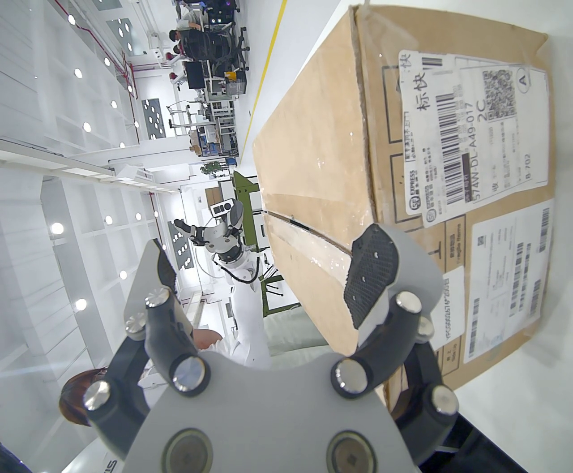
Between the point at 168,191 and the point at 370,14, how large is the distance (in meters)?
7.56

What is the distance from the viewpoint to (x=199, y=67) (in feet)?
12.60

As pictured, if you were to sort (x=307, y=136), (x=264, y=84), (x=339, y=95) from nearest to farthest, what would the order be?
(x=339, y=95) → (x=307, y=136) → (x=264, y=84)

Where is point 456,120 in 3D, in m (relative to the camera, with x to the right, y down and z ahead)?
(0.091, -0.054, 0.099)

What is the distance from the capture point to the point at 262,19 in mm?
2458

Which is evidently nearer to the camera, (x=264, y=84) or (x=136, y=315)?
(x=136, y=315)

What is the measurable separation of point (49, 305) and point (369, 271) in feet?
18.71

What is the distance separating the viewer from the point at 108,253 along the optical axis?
4.96m

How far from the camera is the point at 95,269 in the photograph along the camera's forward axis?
177.21 inches

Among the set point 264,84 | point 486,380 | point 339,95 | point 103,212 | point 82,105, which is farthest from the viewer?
point 103,212

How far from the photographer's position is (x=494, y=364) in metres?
0.14

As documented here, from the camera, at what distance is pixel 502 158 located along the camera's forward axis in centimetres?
11.0

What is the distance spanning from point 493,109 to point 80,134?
6.29 m

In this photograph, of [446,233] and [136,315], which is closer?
[136,315]

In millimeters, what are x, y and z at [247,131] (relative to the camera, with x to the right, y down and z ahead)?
(-630, -2029, 4478)

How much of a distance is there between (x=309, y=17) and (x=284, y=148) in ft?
6.51

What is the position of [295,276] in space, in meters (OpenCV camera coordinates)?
(0.025, 0.068, 0.295)

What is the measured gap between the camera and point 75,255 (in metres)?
4.16

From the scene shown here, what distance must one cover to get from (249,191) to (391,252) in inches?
34.23

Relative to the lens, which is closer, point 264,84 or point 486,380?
point 486,380

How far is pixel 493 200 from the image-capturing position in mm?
113

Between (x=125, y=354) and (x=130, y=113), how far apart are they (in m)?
7.93

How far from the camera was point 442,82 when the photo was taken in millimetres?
94
